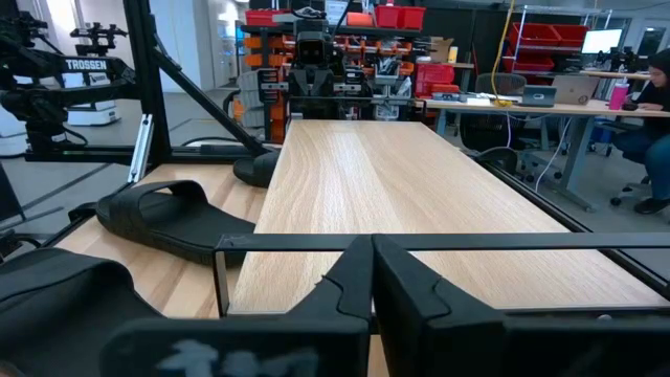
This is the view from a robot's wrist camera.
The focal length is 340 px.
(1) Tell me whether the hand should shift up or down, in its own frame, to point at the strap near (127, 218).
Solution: down
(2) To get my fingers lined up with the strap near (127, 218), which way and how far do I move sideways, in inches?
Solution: 11.0 in left
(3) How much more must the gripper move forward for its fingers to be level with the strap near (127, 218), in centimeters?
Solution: ~29.1 cm
